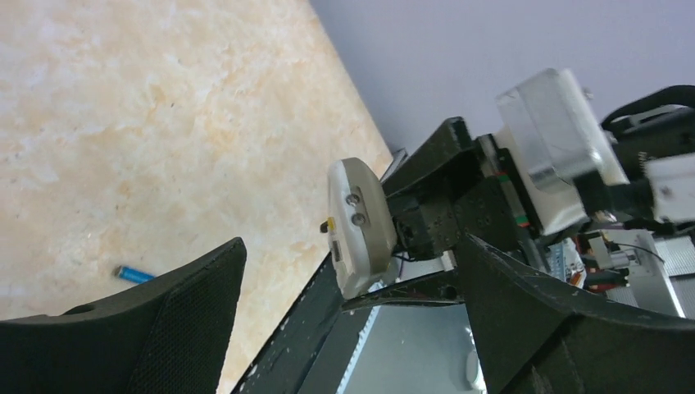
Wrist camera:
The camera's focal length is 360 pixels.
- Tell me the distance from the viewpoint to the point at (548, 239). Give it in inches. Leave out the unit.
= 7.9
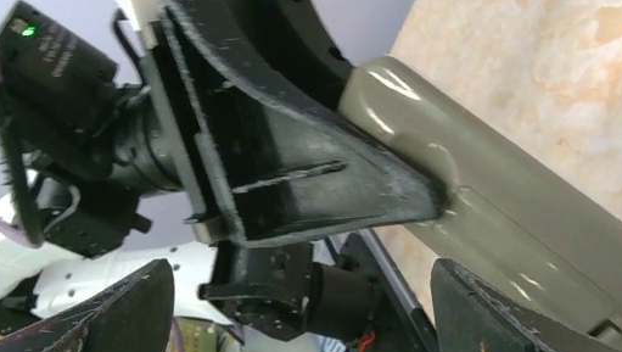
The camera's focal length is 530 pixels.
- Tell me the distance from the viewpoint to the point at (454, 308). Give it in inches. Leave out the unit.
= 4.9
